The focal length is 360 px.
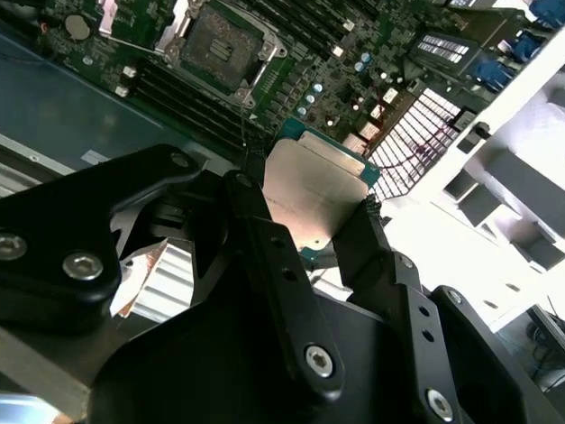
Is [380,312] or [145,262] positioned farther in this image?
[145,262]

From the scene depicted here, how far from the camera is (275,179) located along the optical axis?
0.14 m

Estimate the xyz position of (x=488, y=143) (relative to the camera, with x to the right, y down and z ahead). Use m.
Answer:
(0.222, -0.073, 0.382)

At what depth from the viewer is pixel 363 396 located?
0.07 meters

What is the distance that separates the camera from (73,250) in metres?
0.06

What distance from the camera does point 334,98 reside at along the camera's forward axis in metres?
0.34

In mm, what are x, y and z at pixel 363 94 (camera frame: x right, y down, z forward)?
(77, -111, 337)

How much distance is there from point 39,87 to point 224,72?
0.16 metres

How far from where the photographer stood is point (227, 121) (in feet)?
1.16

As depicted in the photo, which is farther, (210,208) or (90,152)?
(90,152)

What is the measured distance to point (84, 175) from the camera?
0.08 m

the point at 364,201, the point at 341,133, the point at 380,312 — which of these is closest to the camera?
the point at 380,312

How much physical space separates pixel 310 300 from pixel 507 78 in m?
0.22

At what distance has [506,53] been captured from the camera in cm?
21.9

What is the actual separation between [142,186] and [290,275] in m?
0.04

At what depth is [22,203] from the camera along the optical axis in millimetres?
68

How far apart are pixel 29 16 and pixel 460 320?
16.10 inches

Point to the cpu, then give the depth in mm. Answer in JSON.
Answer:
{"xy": [312, 180], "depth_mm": 139}
